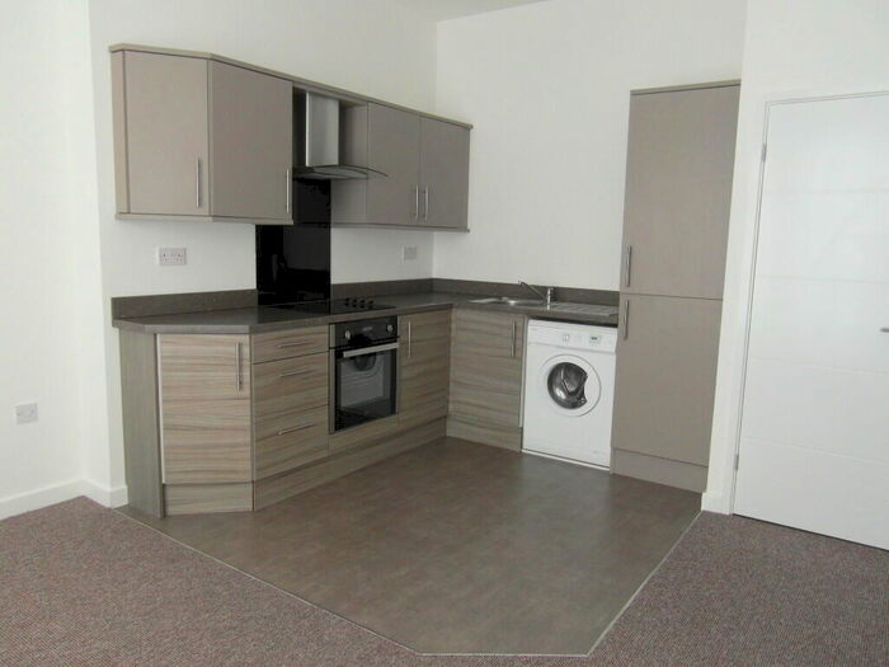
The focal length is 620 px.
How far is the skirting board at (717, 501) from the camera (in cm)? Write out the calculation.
Edge pixels: (701, 499), (731, 504)
True size ≈ 15.2 cm
Size in the image = sqrt((731 - 701)^2 + (504 - 499)^2) = 30 px
Depth = focal length * true size / size in the image = 620 * 15.2 / 30 = 314.1 cm
